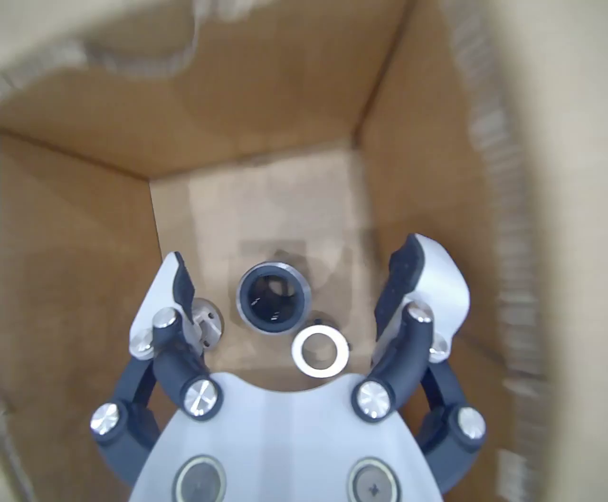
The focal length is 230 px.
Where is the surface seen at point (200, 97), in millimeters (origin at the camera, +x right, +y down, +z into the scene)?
(-53, -82, 124)

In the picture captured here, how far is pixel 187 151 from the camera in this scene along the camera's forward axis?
18.6 centimetres

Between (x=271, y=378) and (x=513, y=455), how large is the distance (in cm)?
19.8

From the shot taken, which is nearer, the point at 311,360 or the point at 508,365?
the point at 508,365

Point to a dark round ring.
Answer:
[270,299]

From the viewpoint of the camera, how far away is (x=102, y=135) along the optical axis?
0.463 feet

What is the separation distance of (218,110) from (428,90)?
4.55 inches

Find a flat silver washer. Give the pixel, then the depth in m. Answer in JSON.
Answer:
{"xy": [321, 350], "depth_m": 0.220}

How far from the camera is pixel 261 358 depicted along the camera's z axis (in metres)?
0.23

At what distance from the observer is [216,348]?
233 mm

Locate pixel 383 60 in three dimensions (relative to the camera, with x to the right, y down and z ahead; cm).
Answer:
(4.7, -9.8, 11.3)

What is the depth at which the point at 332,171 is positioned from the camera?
211mm

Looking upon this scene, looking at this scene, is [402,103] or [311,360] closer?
[402,103]

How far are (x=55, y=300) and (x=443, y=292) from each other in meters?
0.21

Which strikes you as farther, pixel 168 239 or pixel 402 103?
pixel 168 239

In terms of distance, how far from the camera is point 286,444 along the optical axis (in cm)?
5.0

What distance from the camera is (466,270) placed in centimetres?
8.9

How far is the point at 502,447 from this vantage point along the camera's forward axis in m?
0.08

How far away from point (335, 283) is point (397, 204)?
9.7 centimetres

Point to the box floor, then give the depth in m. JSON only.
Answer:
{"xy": [266, 200], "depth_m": 0.220}
